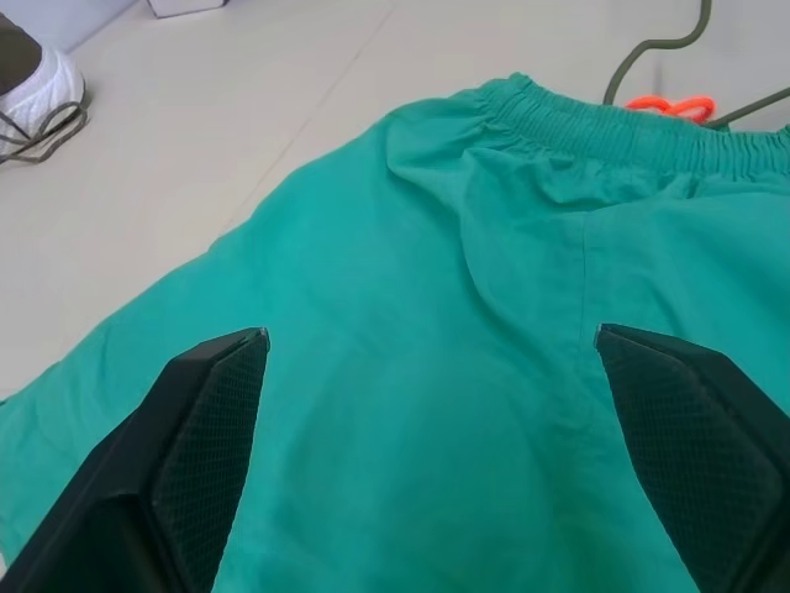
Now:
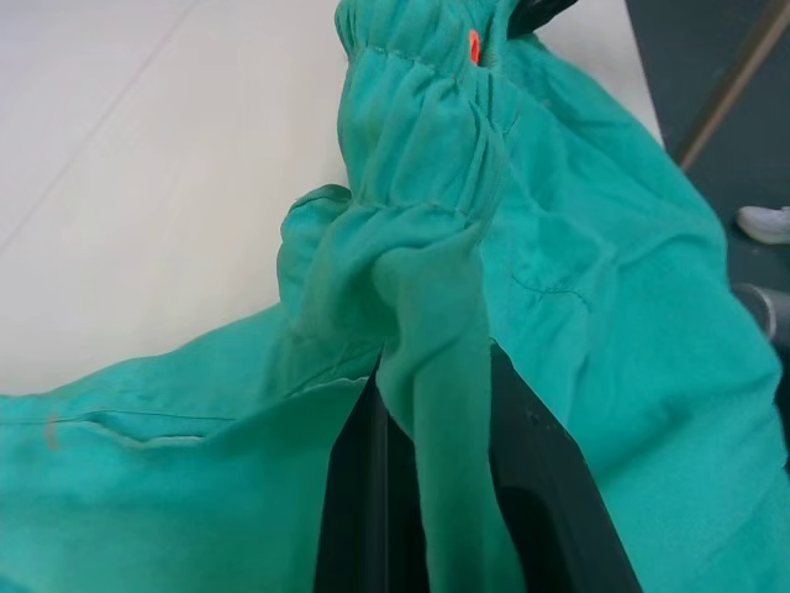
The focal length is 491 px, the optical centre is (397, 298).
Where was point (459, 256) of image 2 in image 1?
moved
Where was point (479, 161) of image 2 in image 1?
moved
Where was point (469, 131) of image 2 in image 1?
moved
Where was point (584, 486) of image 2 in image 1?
on the gripper
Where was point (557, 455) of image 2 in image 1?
on the gripper
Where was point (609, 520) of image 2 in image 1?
on the gripper
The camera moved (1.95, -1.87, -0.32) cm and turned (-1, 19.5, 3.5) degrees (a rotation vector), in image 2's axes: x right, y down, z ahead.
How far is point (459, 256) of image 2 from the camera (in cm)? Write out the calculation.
Match in image 1: it moved, so can't triangulate
Depth: about 6.5 cm
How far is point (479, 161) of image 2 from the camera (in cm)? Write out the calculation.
Match in image 1: it moved, so can't triangulate
Depth: about 8.0 cm
